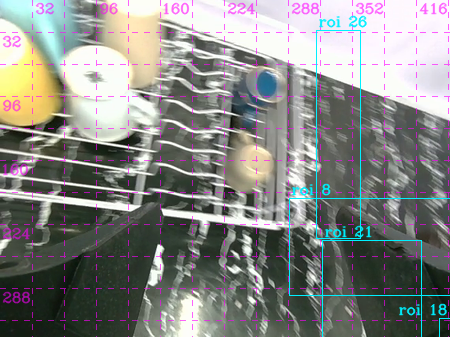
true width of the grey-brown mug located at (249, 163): 6.3cm.
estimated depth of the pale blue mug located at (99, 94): 32.1cm.
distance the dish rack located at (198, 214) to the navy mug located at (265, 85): 20.6cm.
